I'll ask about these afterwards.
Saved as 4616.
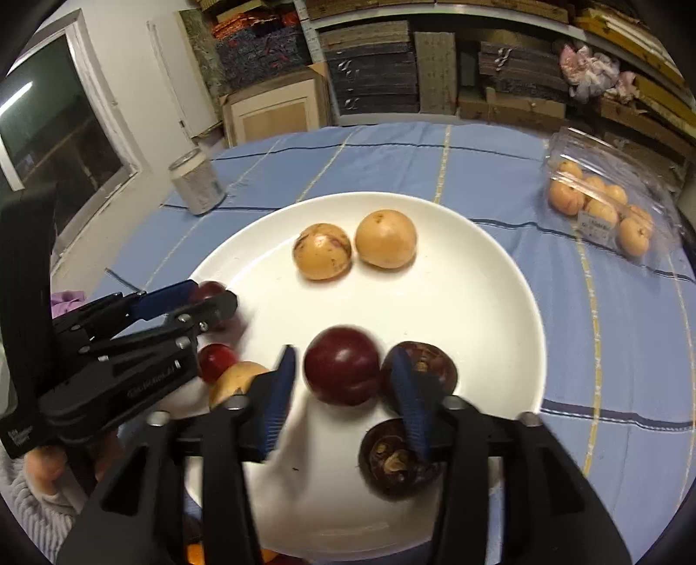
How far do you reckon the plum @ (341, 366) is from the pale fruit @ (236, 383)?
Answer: They're about 6.5 centimetres apart.
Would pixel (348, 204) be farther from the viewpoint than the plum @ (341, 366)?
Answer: Yes
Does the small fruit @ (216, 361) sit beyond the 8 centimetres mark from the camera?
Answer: Yes
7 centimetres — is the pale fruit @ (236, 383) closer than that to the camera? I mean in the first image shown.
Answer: No
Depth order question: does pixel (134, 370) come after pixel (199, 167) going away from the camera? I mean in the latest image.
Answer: No
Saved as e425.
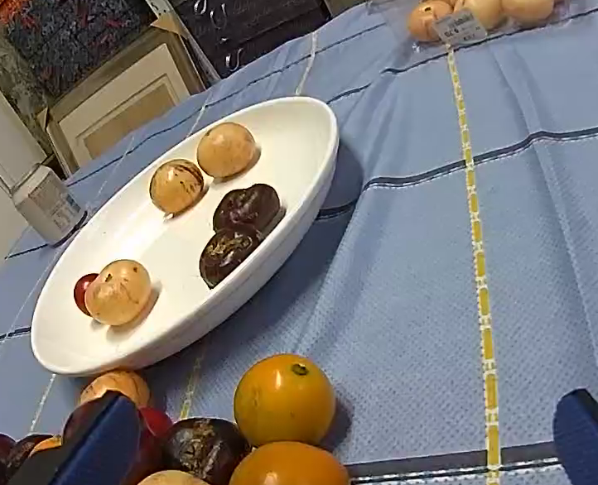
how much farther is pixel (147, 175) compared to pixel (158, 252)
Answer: About 7.2 centimetres.
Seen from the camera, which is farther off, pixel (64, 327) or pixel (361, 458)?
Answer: Farther: pixel (64, 327)
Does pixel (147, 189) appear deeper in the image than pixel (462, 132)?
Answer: Yes
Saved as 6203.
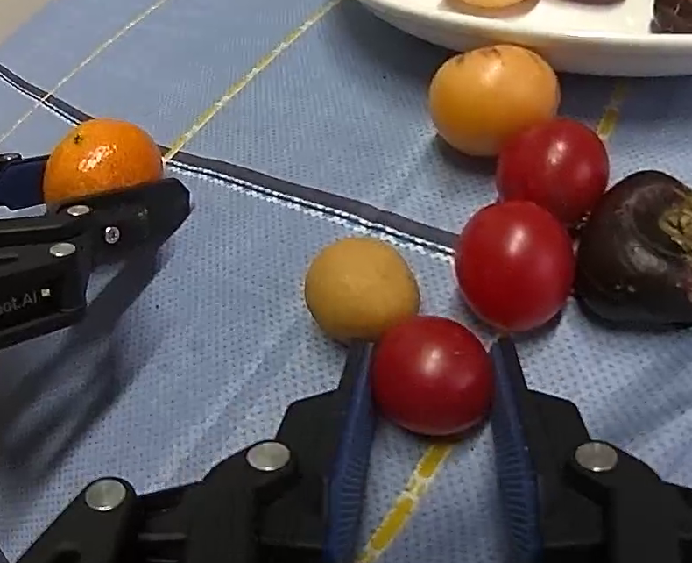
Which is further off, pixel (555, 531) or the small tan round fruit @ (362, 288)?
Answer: The small tan round fruit @ (362, 288), by depth.
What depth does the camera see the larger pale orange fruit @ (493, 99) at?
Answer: Approximately 14.3 centimetres.
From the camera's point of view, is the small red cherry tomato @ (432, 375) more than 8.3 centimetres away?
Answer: Yes
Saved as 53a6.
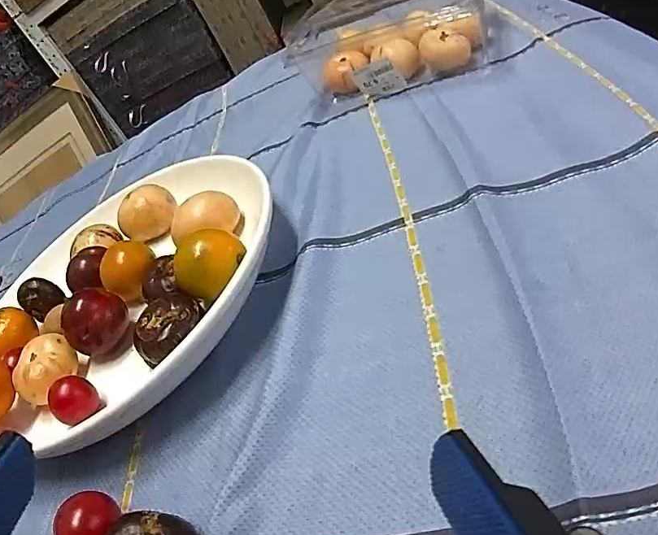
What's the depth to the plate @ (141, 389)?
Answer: Approximately 19.6 centimetres.
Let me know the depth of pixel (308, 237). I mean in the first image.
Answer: Looks like 19.0 centimetres.
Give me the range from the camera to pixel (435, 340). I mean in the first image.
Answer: The depth is 15.9 centimetres.
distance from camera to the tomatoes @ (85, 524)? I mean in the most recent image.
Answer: 16.7 centimetres from the camera.
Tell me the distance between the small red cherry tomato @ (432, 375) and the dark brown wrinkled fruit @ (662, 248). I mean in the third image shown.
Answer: I'd say 6.3 centimetres.
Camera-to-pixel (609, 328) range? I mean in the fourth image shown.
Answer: It's about 16.9 centimetres away.
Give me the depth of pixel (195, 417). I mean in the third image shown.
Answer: Roughly 14.4 centimetres.
